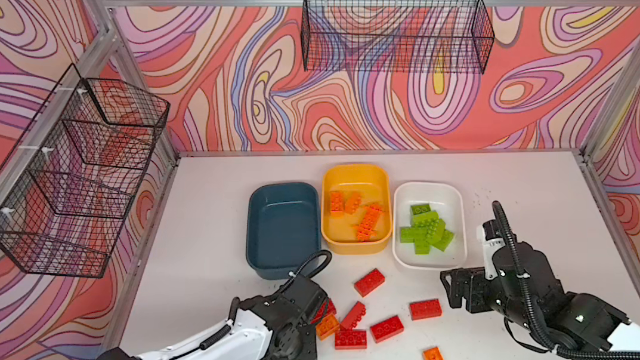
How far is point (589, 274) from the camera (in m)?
0.99
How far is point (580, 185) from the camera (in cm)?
119.7
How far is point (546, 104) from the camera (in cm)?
117.8
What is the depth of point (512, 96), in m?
1.16
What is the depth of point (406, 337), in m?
0.90
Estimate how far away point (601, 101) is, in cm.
116.9
